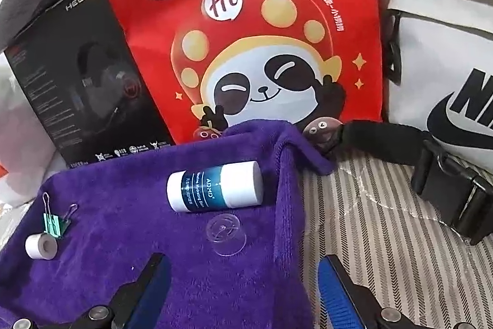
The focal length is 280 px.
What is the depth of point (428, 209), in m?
0.18
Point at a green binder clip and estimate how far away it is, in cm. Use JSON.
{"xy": [56, 225], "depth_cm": 26.8}
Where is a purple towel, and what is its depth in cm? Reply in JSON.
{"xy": [194, 286], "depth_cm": 18.7}
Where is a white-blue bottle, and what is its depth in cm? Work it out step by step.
Position in the image: (214, 186)
Opposite edges: (166, 195), (262, 182)
Size in the image = sqrt((262 - 166)^2 + (195 - 182)^2) = 97 px
Real size: about 8.0 cm
Distance from the camera = focal length * real size / size in the image = 280 * 8.0 / 97 = 23.1 cm
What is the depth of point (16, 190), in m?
0.34
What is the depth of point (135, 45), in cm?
22.6
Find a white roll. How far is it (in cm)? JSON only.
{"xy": [41, 245], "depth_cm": 23.6}
